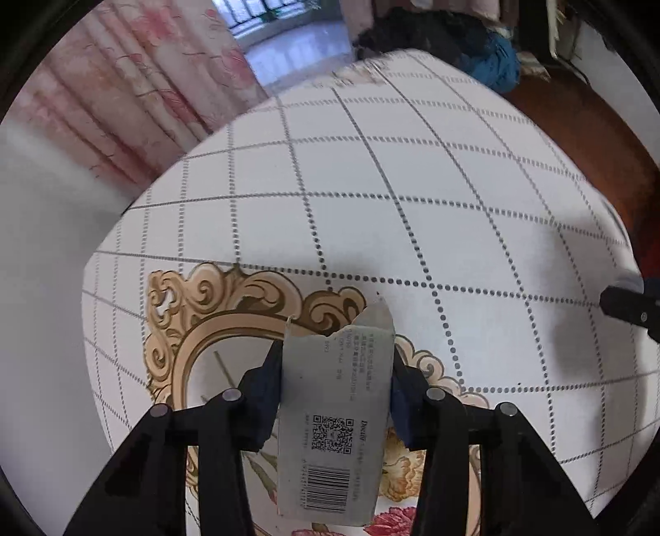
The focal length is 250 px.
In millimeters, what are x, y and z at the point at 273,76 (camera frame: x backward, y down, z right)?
(-988, -1060, -316)

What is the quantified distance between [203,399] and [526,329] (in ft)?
0.678

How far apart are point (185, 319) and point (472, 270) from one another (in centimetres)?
19.1

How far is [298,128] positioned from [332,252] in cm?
12.4

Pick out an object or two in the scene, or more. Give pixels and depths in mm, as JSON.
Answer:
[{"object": "torn grey carton", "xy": [336, 417], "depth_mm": 89}]

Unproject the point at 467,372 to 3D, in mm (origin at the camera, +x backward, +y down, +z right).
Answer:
(-115, 50, 72)

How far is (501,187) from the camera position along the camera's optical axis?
0.455 ft

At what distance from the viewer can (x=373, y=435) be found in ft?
0.278

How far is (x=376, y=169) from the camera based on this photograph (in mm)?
161

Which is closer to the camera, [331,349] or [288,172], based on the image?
[331,349]

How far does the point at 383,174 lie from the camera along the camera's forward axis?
0.159 meters

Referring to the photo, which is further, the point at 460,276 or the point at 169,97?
the point at 169,97

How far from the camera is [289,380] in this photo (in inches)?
3.77

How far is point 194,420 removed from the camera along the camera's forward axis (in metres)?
0.066

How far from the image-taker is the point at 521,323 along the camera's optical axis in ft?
0.376

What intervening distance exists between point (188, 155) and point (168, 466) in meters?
0.278

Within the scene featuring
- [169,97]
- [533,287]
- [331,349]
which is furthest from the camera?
[169,97]

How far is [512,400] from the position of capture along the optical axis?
0.104 meters
